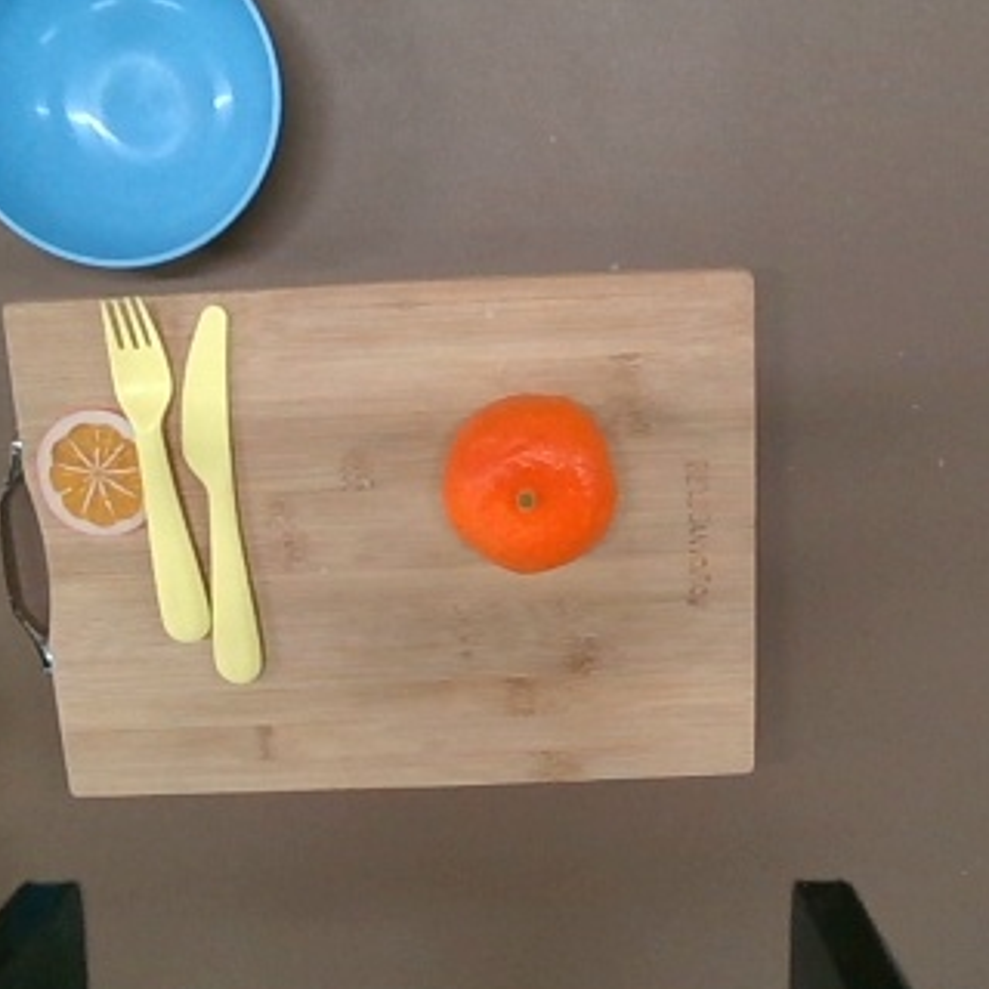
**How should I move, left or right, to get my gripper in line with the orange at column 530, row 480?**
right

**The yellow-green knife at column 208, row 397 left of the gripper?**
Yep.

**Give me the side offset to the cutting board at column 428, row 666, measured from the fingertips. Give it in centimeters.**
left 3.2

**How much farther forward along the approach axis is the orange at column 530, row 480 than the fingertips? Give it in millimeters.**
319

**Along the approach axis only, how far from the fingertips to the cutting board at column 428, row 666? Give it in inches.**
15.4

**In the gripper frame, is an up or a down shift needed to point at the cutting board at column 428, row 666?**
down

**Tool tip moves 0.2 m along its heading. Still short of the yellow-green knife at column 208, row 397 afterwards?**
Yep.

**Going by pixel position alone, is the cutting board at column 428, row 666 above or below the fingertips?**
Above.

